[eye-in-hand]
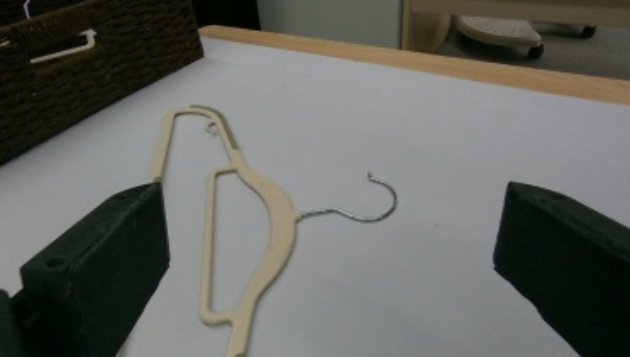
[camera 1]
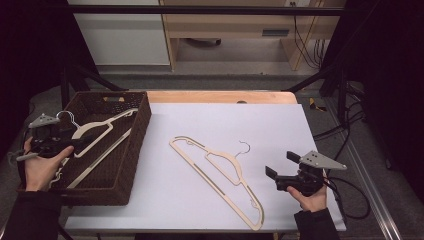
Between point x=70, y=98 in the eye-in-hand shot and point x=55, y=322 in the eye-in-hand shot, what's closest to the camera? point x=55, y=322 in the eye-in-hand shot
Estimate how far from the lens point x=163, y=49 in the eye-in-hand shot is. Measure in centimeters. 49.5 cm
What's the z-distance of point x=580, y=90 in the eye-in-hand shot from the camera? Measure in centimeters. 41.1 cm
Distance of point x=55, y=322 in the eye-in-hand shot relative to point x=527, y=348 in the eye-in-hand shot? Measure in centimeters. 22.0 cm
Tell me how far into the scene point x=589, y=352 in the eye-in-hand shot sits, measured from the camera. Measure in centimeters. 7.5 cm
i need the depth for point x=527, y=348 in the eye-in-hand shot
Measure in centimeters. 19.9 cm
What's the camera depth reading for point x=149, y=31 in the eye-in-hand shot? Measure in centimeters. 46.9 cm
